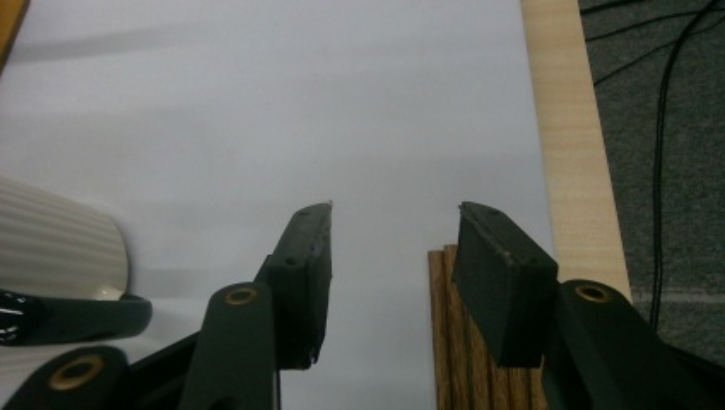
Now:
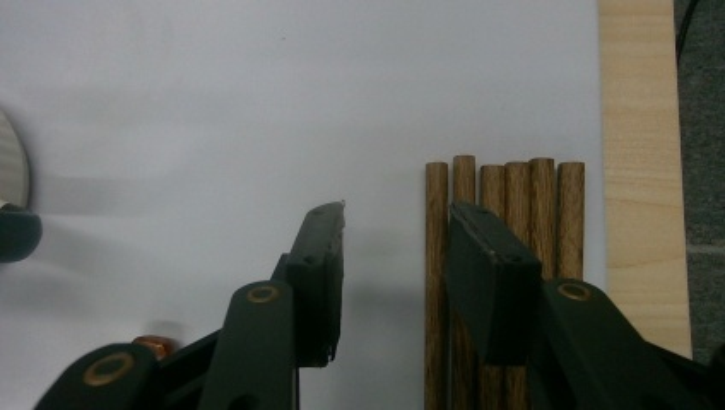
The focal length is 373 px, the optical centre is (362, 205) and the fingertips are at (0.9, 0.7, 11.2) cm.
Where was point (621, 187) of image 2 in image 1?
[577, 260]
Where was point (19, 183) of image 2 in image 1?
[124, 276]
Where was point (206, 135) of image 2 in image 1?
[260, 233]
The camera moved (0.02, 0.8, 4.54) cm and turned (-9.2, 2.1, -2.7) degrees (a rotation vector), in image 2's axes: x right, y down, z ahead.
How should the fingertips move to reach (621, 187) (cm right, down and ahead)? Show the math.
In image 1: (577, 260)
Lens distortion: small
With the camera's turn undone = (577, 260) rotated by (9.2, -2.1, 2.7) degrees = (555, 209)
Shift in x = 555 − 621 = -66 px
Pixels from centre = 555 − 362 = 193 px
Depth = (focal length × move right − pixels from centre × move ahead) / shift = (373 × 0.02 − 193 × 4.54) / (-66) = (7.46 − 876.22) / (-66) = -868.76 / (-66) = 13.2 cm
Right of the camera = (x − centre x) × depth / focal length = (621 − 362) × 13.2 / 373 = 9.2 cm
Down from the camera = (y − centre y) × depth / focal length = (187 − 205) × 13.2 / 373 = -0.6 cm
Offset = (right, down, depth) − fingertips = (9.2, -0.6, 13.2) − (0.9, 0.7, 11.2) = (8.3, -1.3, 2.0) cm
Is that point where the fingertips would close? no
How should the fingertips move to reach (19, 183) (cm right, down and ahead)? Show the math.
In image 1: (124, 276)
Lens distortion: small
With the camera's turn undone = (124, 276) rotated by (9.2, -2.1, 2.7) degrees = (106, 205)
Shift in x = 106 − 19 = 87 px
Pixels from centre = 106 − 362 = -256 px
Depth = (focal length × move right − pixels from centre × move ahead) / shift = (373 × 0.02 − (-256) × 4.54) / 87 = (7.46 − (-1162.24)) / 87 = 1169.7 / 87 = 13.4 cm
Right of the camera = (x − centre x) × depth / focal length = (19 − 362) × 13.4 / 373 = -12.3 cm
Down from the camera = (y − centre y) × depth / focal length = (183 − 205) × 13.4 / 373 = -0.8 cm
Offset = (right, down, depth) − fingertips = (-12.3, -0.8, 13.4) − (0.9, 0.7, 11.2) = (-13.2, -1.5, 2.2) cm
Is that point where the fingertips would close? no
